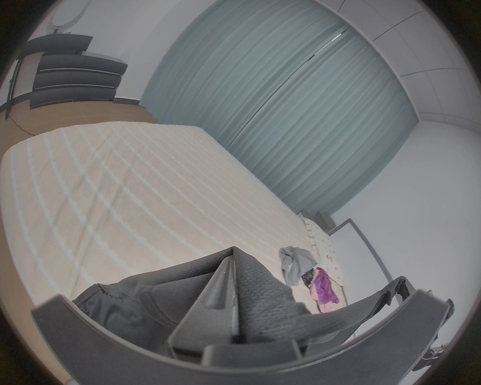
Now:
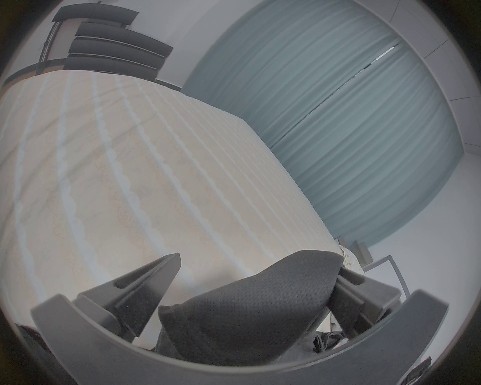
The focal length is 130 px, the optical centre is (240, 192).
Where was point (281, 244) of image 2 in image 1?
[228, 219]
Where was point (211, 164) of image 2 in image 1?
[177, 180]
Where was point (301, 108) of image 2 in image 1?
[249, 107]
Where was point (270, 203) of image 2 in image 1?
[221, 195]
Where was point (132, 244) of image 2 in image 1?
[151, 226]
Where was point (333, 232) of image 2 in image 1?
[295, 207]
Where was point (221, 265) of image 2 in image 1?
[190, 230]
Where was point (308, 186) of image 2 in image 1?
[266, 173]
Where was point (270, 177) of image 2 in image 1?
[223, 175]
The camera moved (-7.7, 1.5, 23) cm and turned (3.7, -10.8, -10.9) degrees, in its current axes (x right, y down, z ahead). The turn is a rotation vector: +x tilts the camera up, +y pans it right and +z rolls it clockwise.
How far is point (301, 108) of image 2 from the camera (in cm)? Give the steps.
Match in image 1: (249, 107)
Lens distortion: too large to triangulate
Depth by eye ≈ 106.8 cm
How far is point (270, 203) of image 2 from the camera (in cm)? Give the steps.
Match in image 1: (221, 195)
Lens distortion: small
Without the rotation = (221, 195) rotated by (-3.7, 10.8, 10.9) degrees = (244, 202)
Shift in x = 244 - 270 = -26 px
Pixels from centre = 244 - 240 = 4 px
Depth = (focal length * move right - pixels from centre * move ahead) / shift = (130 * (-7.7) - 4 * 23) / (-26) = (-1001 - 92) / (-26) = -1093 / (-26) = 42.0 cm
